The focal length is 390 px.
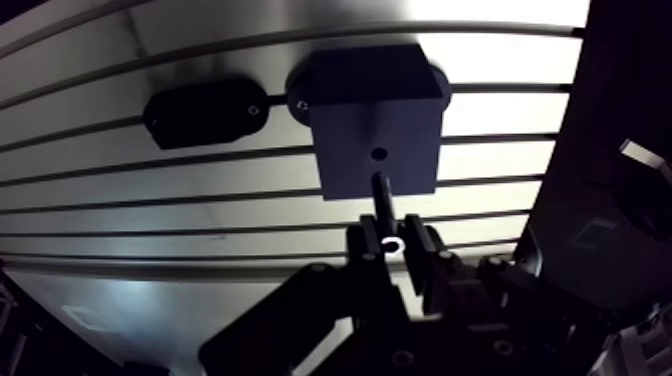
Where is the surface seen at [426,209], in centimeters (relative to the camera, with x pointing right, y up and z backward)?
(10.1, -1.7, -36.2)

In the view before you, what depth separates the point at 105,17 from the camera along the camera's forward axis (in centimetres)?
22.5

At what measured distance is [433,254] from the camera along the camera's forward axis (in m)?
0.139

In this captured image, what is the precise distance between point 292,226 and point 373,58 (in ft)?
0.685

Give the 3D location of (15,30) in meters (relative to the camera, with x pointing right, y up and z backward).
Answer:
(-0.253, 0.134, -0.221)

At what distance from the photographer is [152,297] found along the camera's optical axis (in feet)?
1.631

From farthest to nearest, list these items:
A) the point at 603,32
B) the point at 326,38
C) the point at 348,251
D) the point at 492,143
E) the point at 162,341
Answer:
the point at 603,32 → the point at 162,341 → the point at 492,143 → the point at 326,38 → the point at 348,251

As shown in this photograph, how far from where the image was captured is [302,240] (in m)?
0.402

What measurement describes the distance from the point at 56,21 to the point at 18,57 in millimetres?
63

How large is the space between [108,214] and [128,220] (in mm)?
25

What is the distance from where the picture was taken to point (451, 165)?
1.054 ft

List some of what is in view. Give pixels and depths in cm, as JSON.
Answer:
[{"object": "slotted table", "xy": [150, 200], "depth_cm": 37.2}, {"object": "black holder", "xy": [205, 109], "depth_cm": 27.0}, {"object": "dark block", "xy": [375, 109], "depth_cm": 20.2}]

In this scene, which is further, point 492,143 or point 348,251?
point 492,143

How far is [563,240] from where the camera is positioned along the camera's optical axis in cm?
196.7

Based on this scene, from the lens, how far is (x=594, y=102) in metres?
1.286

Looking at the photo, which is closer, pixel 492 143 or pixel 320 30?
pixel 320 30

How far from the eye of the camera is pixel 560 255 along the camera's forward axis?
81.96 inches

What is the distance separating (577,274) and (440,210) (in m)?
2.626
